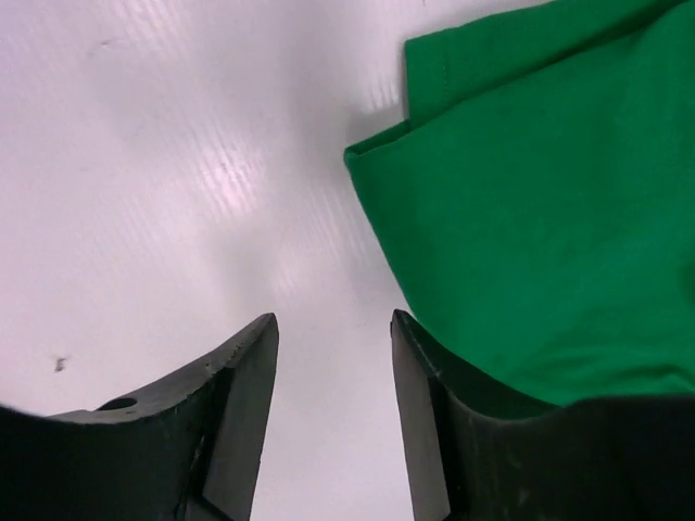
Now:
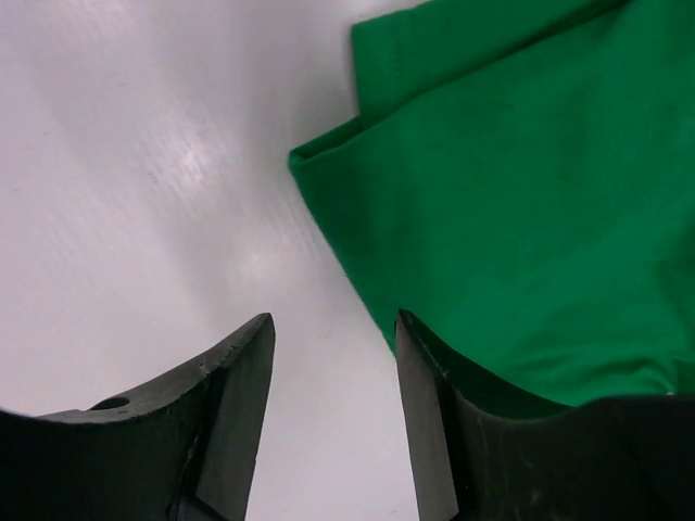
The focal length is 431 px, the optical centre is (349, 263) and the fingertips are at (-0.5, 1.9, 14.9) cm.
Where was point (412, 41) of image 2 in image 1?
[458, 54]
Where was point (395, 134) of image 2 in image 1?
[439, 135]
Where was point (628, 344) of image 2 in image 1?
[652, 347]
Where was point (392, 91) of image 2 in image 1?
[439, 97]
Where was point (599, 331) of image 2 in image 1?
[624, 332]
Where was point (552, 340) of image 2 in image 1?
[576, 338]
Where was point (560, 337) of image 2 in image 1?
[585, 335]
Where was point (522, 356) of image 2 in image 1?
[548, 354]
